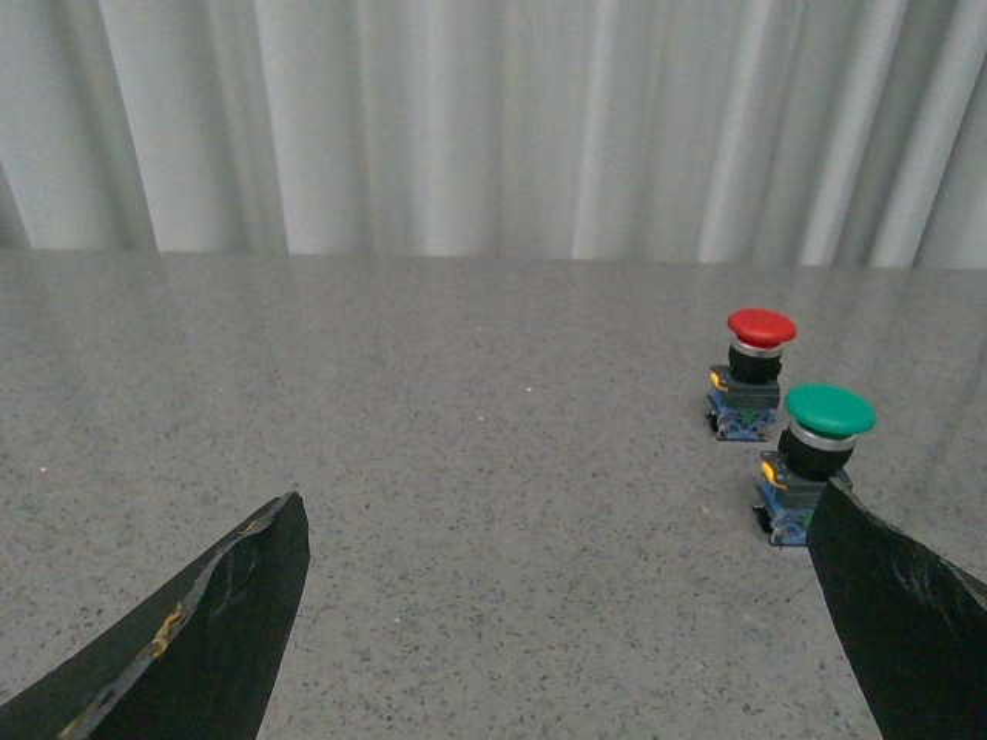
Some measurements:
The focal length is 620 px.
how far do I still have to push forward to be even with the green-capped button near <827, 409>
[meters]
0.149
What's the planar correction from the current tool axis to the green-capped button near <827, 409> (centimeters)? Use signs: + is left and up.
[-13.8, -8.0]
